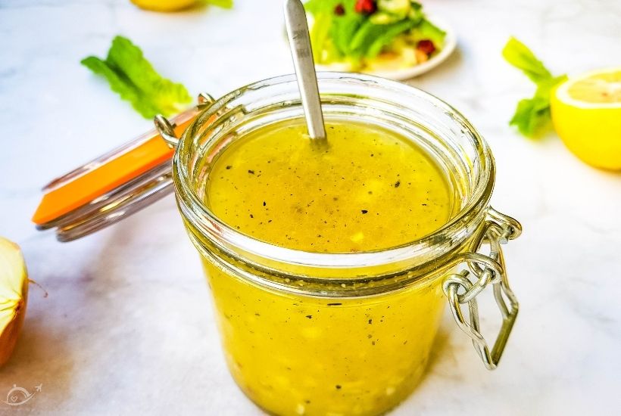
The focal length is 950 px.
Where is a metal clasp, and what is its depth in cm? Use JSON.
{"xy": [485, 277], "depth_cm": 27.9}
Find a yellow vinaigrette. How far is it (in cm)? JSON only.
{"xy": [329, 190], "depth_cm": 30.3}
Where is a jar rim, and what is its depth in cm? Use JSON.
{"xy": [316, 258], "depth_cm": 26.5}
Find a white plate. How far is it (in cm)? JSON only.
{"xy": [416, 67], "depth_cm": 47.6}
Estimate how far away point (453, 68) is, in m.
0.498
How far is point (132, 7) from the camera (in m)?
0.567
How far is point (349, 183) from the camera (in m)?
0.306
